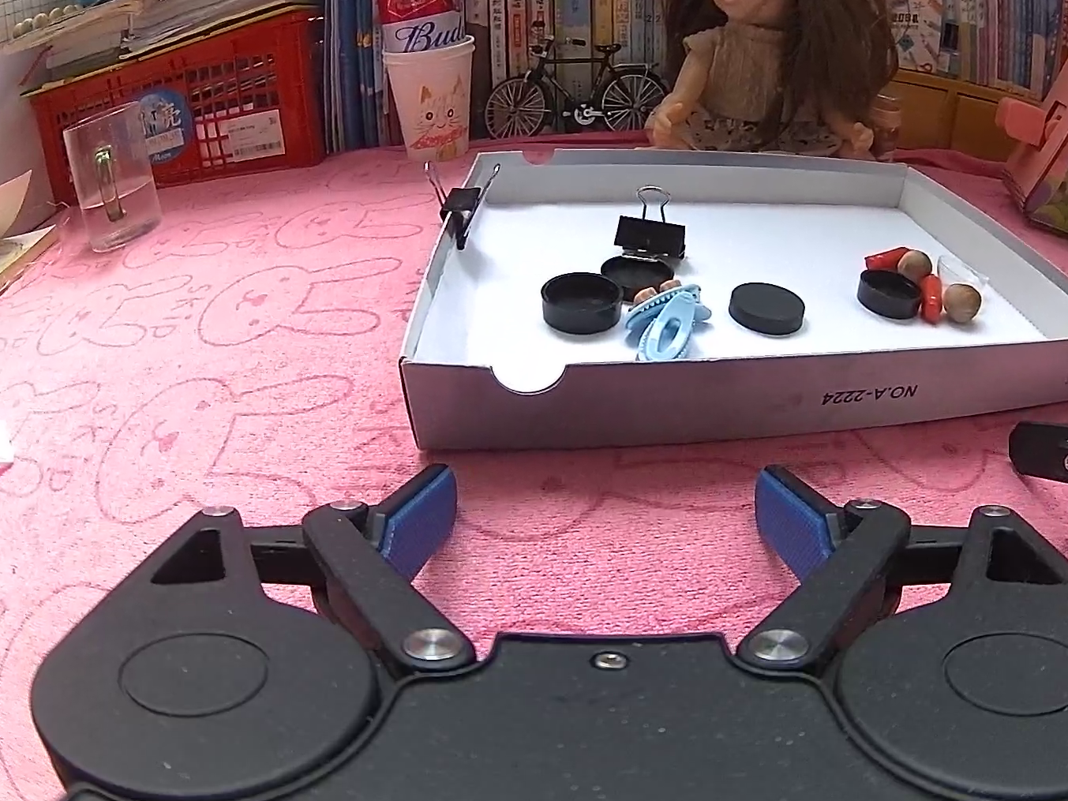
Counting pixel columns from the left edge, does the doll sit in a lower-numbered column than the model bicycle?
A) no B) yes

A

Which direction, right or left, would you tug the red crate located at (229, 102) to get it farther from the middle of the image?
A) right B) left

B

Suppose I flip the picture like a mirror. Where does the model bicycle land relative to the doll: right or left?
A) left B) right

B

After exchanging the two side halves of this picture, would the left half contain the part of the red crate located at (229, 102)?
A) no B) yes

A

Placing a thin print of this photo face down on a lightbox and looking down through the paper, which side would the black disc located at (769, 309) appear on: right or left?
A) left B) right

A

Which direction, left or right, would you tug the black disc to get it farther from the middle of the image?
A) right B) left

A

